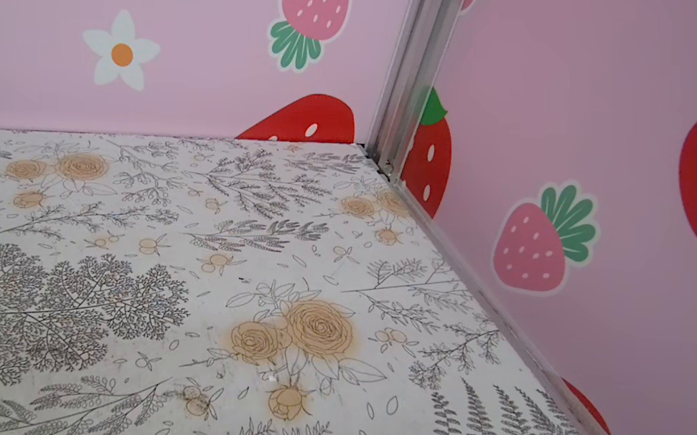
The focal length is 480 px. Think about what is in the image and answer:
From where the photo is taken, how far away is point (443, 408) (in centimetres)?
26.3

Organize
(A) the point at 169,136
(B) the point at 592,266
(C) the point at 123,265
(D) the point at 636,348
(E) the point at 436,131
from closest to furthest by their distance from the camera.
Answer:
(C) the point at 123,265, (D) the point at 636,348, (B) the point at 592,266, (A) the point at 169,136, (E) the point at 436,131

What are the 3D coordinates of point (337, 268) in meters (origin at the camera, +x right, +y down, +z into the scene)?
(-0.011, 0.033, 0.332)

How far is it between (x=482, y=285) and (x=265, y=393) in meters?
0.25

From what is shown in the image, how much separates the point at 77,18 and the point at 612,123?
1.300 ft

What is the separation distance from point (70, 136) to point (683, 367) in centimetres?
43.8

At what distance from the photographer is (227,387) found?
229 millimetres

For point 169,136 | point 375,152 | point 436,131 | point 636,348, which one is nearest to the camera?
point 636,348

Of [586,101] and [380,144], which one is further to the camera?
[380,144]

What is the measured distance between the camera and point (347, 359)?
0.886 feet

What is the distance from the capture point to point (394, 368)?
27.4 cm

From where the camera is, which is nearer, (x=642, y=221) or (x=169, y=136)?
(x=642, y=221)

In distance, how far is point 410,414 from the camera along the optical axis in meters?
0.25

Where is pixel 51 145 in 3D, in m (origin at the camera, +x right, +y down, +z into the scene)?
(-0.242, -0.056, 0.353)

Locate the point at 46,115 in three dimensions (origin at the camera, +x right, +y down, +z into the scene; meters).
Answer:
(-0.276, -0.089, 0.397)

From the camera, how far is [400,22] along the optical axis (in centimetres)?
49.9

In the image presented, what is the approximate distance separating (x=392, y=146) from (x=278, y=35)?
16.0 cm

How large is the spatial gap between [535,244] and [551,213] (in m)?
0.02

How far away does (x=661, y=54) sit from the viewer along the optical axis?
0.32 metres

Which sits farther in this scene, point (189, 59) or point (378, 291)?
point (189, 59)

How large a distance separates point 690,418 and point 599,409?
0.05m

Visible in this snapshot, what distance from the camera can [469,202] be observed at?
0.46m

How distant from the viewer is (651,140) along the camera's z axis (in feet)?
1.06
